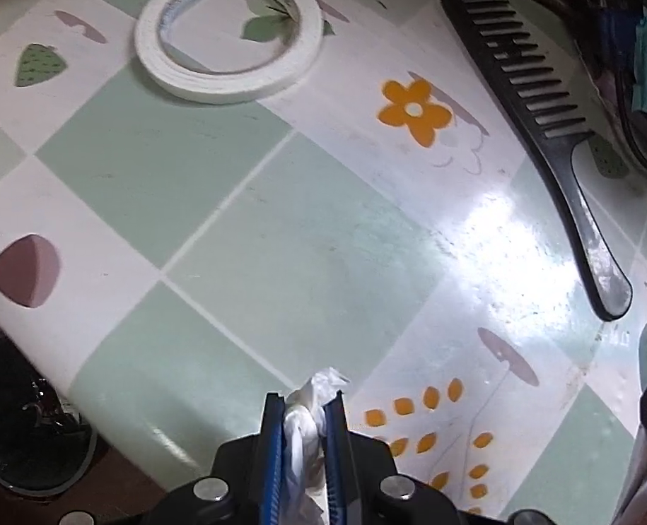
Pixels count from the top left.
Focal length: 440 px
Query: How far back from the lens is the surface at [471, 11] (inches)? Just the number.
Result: 9.5
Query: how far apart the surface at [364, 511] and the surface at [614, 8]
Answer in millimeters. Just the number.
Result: 293
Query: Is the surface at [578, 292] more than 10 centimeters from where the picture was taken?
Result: yes
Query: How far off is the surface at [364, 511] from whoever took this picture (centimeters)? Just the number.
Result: 7.1
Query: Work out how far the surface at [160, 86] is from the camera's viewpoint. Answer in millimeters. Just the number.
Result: 201
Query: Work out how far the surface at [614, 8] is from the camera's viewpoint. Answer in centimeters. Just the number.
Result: 18.9
